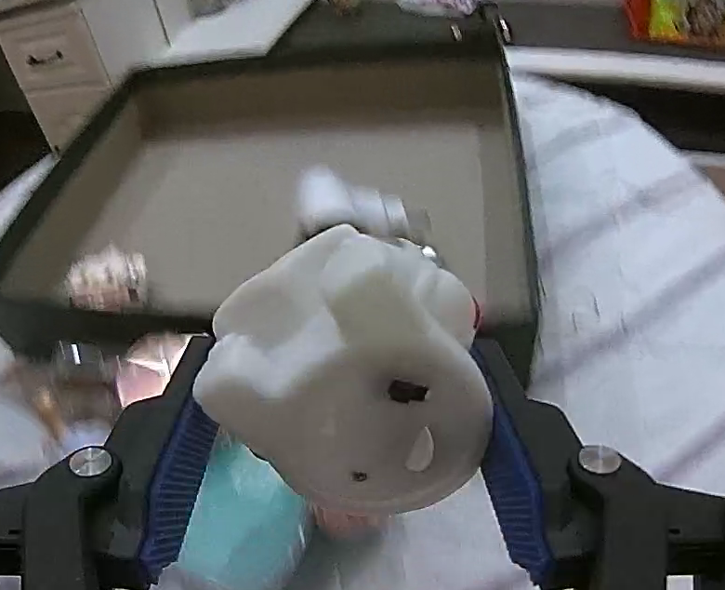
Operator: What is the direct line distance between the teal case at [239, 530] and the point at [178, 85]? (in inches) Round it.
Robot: 13
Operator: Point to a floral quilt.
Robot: not found
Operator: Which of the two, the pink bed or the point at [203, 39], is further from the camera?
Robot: no pink bed in this image
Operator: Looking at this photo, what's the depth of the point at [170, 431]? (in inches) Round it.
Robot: 3
